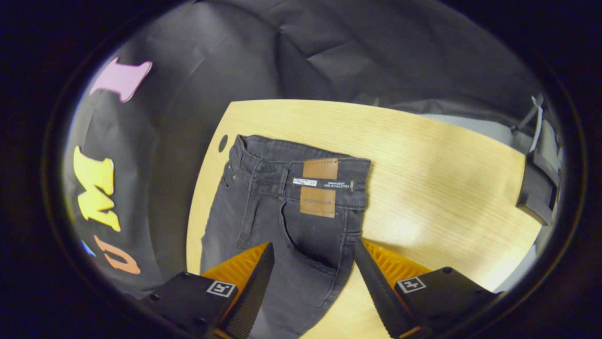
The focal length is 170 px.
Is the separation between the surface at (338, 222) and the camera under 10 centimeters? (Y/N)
N
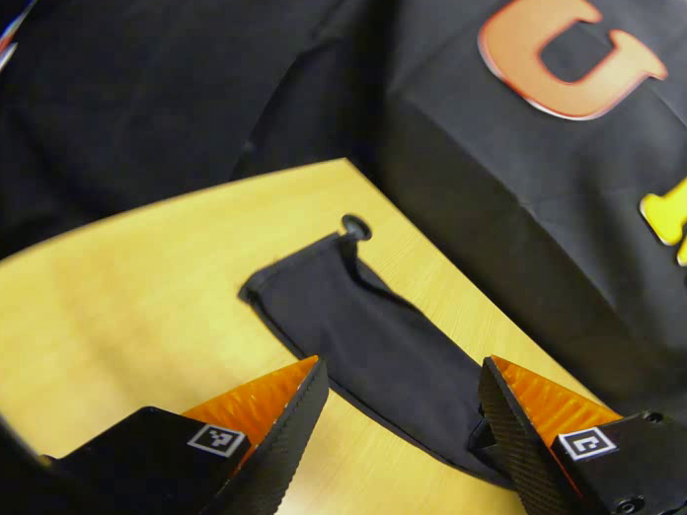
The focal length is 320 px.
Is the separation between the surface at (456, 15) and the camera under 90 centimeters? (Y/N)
Y
